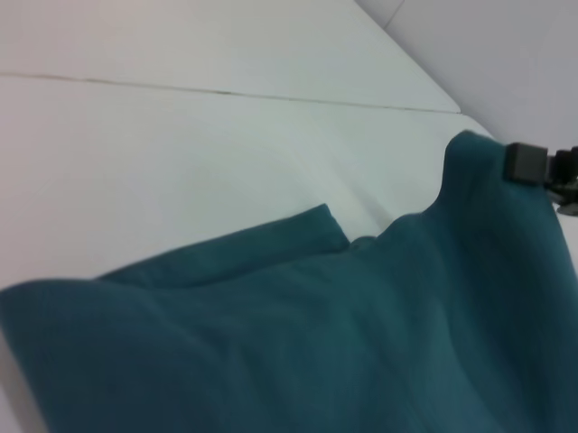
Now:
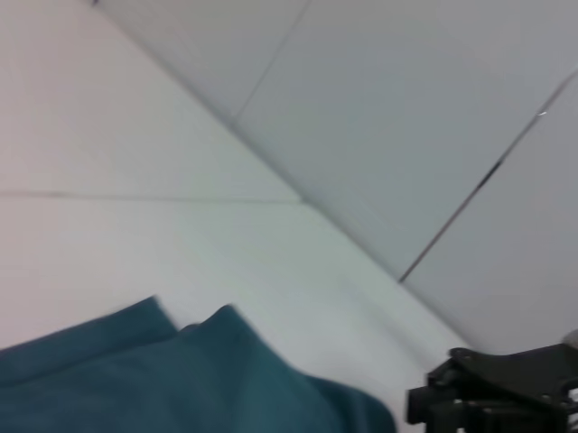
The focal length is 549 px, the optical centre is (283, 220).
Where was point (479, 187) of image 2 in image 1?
out of view
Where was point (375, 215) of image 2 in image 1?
[548, 129]
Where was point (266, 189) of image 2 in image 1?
[424, 97]
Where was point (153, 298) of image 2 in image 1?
[322, 206]
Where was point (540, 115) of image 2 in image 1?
out of view
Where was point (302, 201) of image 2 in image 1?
[460, 111]
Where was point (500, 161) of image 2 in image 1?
out of view
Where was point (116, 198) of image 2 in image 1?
[279, 100]
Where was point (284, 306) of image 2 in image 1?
hidden
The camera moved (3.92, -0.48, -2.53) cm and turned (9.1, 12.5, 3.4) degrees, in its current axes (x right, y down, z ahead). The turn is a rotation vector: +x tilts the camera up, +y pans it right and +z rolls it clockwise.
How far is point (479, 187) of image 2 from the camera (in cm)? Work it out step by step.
Match in image 1: out of view, so can't triangulate
Depth by eye ~ 75.6 cm
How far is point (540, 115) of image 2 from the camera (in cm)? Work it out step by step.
Match in image 1: out of view, so can't triangulate
Depth by eye ~ 71.6 cm
